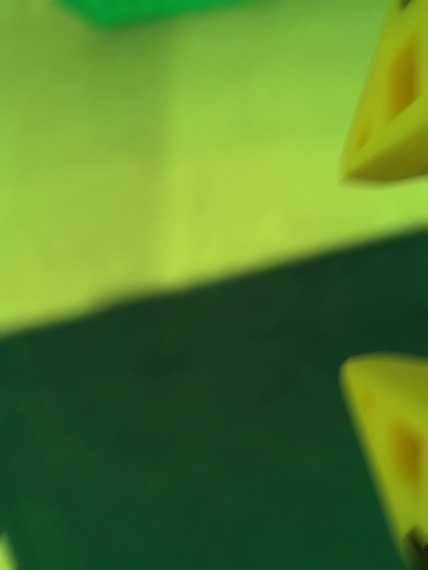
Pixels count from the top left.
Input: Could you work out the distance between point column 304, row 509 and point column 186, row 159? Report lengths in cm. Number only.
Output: 18.3
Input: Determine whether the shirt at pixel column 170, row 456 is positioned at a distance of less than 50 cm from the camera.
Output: Yes.
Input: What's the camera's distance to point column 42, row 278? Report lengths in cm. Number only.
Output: 21.4
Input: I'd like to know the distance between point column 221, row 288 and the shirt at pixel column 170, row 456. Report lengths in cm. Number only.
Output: 9.0
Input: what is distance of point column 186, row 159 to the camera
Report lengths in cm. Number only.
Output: 20.3
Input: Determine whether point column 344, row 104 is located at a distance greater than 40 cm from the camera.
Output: No.
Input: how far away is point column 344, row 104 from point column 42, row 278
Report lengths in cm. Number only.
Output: 17.8
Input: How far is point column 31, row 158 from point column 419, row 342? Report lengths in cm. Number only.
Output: 21.8
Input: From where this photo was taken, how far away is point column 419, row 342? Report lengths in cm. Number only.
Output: 18.9
